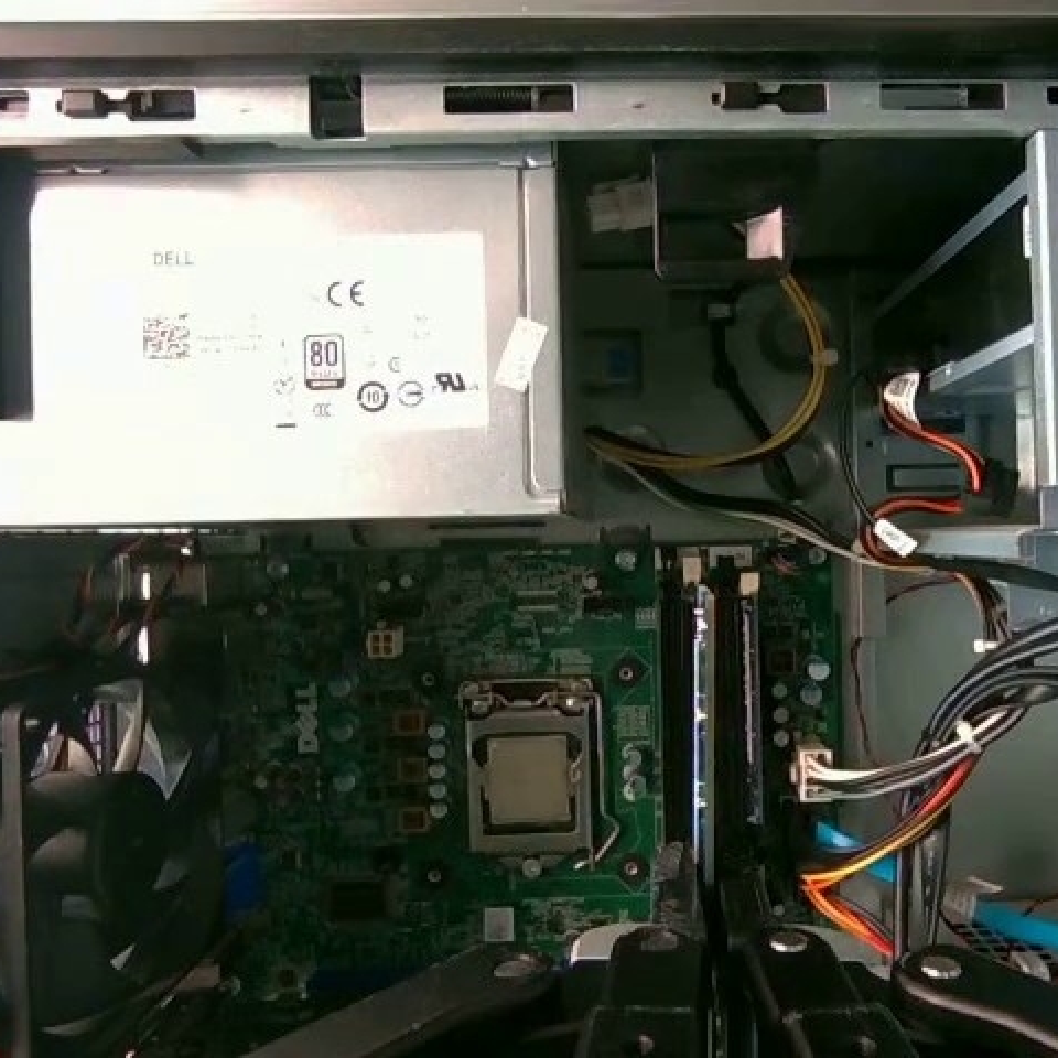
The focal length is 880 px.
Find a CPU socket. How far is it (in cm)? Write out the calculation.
Position in the image: (530, 732)
Endpoints: (528, 679), (533, 855)
Apparent size = √((533 − 528)² + (855 − 679)²) = 176 px
Real size ≈ 6.6 cm
Depth = focal length × real size ÷ apparent size = 880 × 6.6 ÷ 176 = 33.0 cm
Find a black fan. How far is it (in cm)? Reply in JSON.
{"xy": [89, 871], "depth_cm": 21.6}
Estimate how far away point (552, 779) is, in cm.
32.7
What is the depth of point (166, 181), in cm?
18.8
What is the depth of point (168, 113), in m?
0.179
